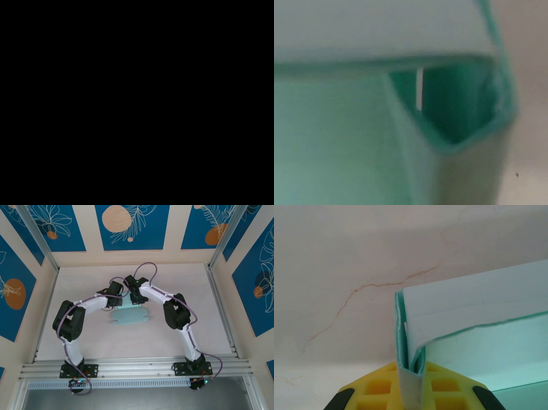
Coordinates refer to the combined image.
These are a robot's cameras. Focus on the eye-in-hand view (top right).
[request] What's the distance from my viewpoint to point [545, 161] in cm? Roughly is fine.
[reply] 12 cm.
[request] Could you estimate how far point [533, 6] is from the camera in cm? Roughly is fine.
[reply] 11 cm.
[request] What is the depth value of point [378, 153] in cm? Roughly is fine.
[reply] 11 cm.
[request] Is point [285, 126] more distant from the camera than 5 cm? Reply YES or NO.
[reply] YES.
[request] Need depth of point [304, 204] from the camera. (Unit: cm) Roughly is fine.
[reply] 11 cm.
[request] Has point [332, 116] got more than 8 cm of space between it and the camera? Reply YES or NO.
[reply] YES.
